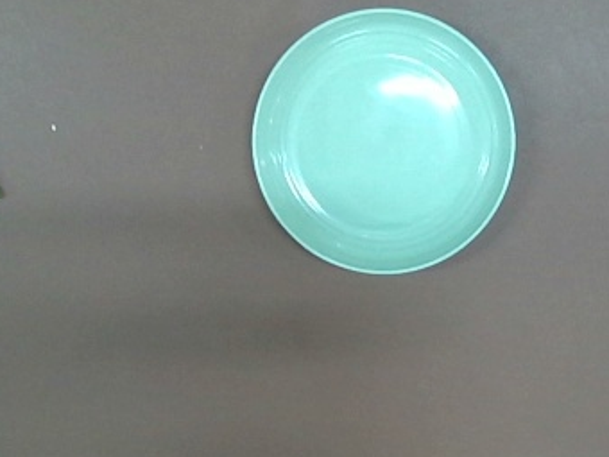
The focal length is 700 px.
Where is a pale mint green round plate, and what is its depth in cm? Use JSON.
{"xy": [382, 122], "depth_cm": 53.7}
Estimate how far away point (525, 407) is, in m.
0.579
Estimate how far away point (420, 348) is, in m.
0.573
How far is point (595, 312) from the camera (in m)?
0.561
